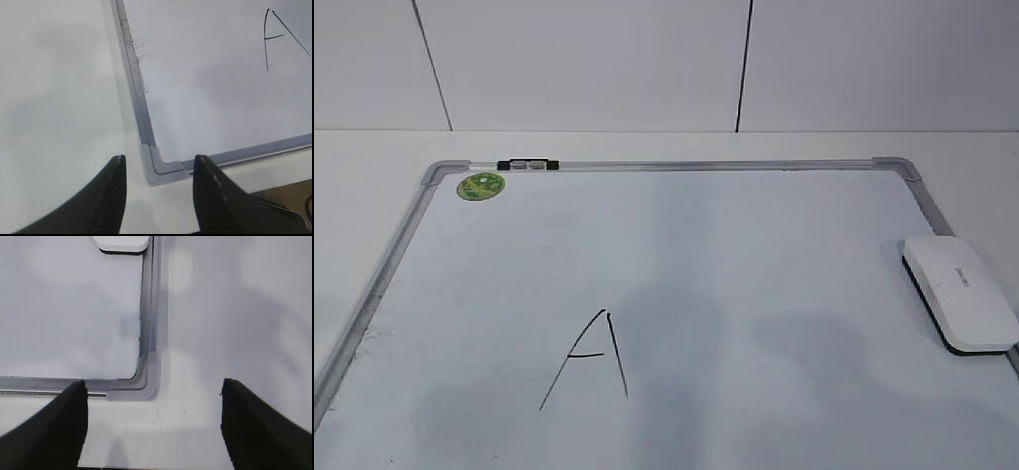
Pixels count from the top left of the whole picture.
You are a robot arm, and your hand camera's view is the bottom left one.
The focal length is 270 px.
What distance is point (x=53, y=449) from the camera at, in meters? Leave out the unit. -> 0.083
How far apart are point (x=172, y=367) and point (x=223, y=258) in real space, point to point, in meters? Leave out the unit. -> 0.148
Give me the range from the camera to point (x=212, y=381). (Unit: meters) Leave out the unit. -> 0.287
Depth to point (x=238, y=318), please. (Unit: meters) Leave out the unit. -> 0.306
How far away from the viewer does point (x=92, y=238) sit, in meters? Leave out the unit. -> 0.317
